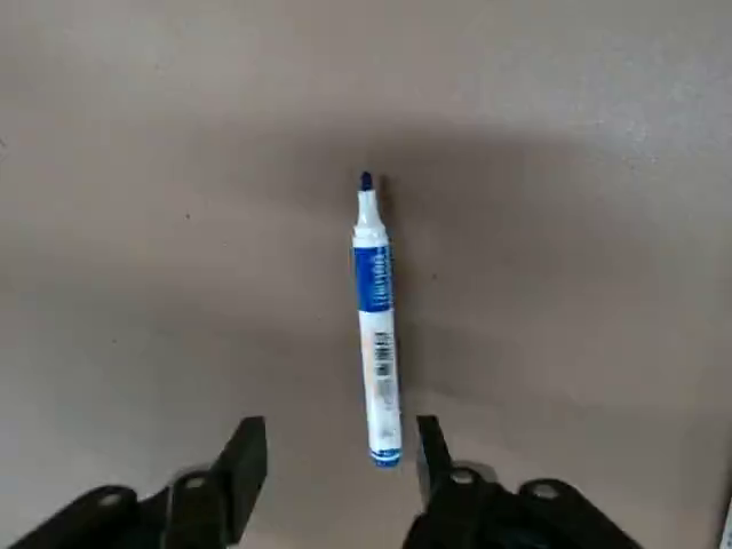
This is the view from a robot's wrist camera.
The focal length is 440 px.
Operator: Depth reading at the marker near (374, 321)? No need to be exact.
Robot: The camera sees the marker near (374, 321) at a depth of 8 inches.
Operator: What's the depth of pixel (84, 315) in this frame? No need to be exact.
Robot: The depth at pixel (84, 315) is 10 inches.
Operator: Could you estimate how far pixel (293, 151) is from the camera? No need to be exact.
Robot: Looking through the camera, pixel (293, 151) is about 8 inches away.
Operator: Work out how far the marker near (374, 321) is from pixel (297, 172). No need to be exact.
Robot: The real-world distance between the marker near (374, 321) and pixel (297, 172) is approximately 3 inches.
